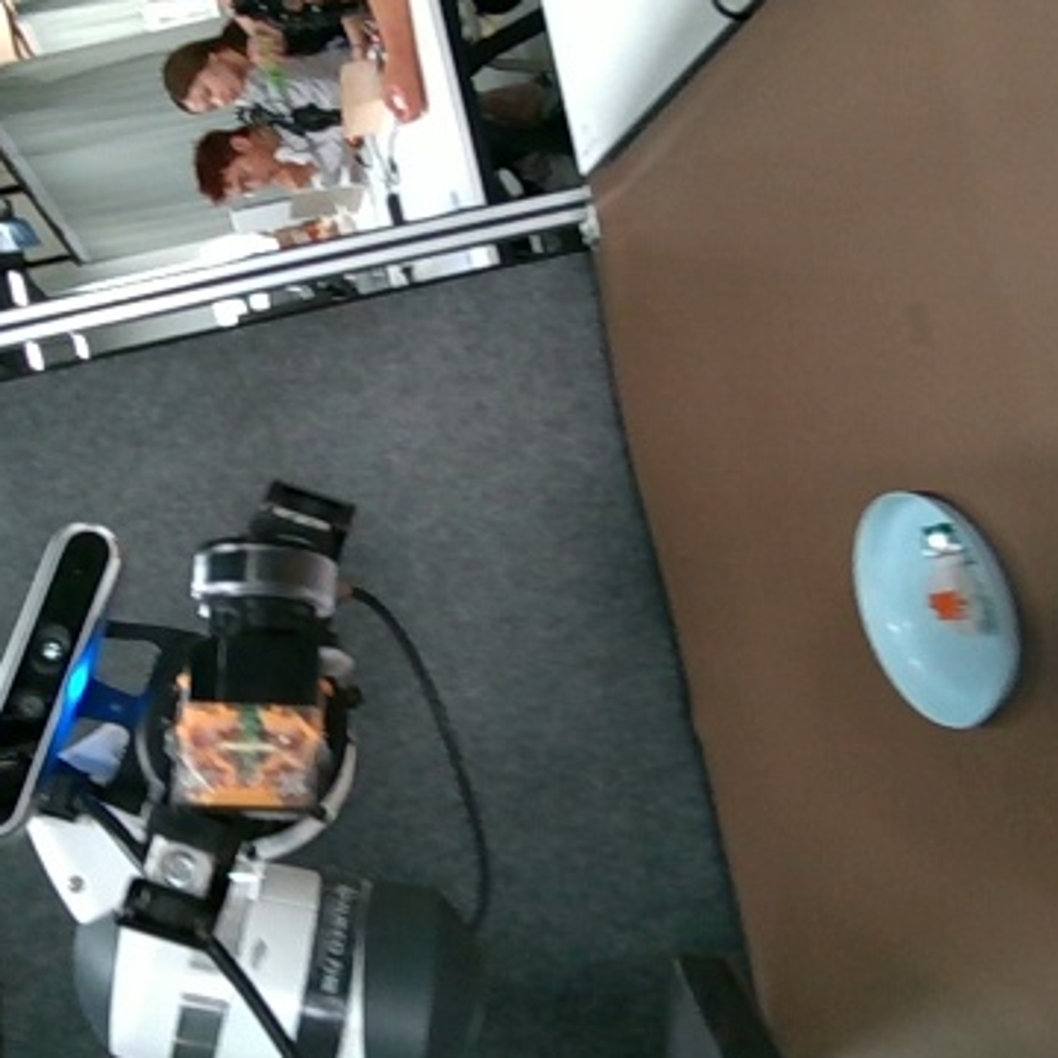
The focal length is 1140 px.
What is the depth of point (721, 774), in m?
1.459
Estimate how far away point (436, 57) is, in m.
2.152
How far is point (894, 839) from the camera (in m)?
1.034
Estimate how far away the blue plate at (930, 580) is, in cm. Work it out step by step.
Real size ≈ 18.1 cm
Opposite edges: (882, 499), (989, 714)
Size in the image = √((989 − 882)² + (714 − 499)²) = 240 px
Depth = focal length × real size / size in the image = 1140 × 18.1 / 240 = 86.0 cm
